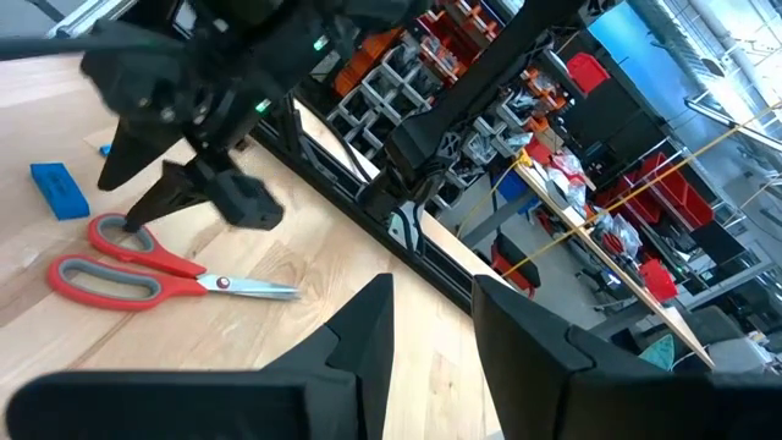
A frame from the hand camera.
With the red-handled scissors as the reference, is the tiny blue block near (58, 187) to its left or right in the image?
[1] right [2] left
[2] left
As seen in the frame, should the tiny blue block near (58, 187) be carried up or down to reach the red-handled scissors?
[1] down [2] up
[1] down
